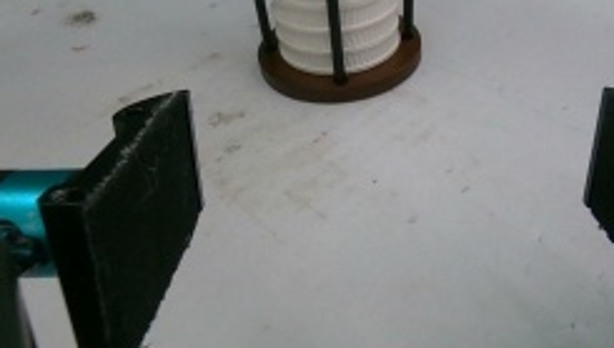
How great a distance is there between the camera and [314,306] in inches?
8.72

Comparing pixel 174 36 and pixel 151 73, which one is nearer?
pixel 151 73

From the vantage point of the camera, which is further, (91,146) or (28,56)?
(28,56)

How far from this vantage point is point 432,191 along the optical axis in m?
0.26

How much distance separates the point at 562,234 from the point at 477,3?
8.94 inches

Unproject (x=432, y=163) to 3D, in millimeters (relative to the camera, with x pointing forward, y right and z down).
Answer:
(273, 64, -5)

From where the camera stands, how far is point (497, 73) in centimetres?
32.4

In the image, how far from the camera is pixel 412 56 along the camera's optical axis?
33.0 cm

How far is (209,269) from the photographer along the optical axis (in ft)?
0.80

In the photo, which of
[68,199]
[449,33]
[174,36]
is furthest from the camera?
[174,36]

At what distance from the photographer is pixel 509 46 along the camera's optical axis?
0.35 metres

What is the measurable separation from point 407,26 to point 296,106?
0.09 meters

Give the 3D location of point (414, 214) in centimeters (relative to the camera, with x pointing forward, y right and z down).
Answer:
(25.0, 5.0, 1.8)

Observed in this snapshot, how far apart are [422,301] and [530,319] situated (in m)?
0.04

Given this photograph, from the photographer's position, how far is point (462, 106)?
0.30 meters

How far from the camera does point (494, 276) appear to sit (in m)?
0.22

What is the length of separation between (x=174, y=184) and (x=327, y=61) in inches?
9.24

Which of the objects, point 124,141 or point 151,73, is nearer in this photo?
point 124,141

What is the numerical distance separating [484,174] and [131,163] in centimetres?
21.5

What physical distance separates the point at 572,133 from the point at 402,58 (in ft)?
0.36

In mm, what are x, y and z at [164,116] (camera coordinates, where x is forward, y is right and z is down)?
(93, -24, -10)

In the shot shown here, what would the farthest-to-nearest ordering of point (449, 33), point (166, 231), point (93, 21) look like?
1. point (93, 21)
2. point (449, 33)
3. point (166, 231)

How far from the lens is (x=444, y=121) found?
0.30 meters
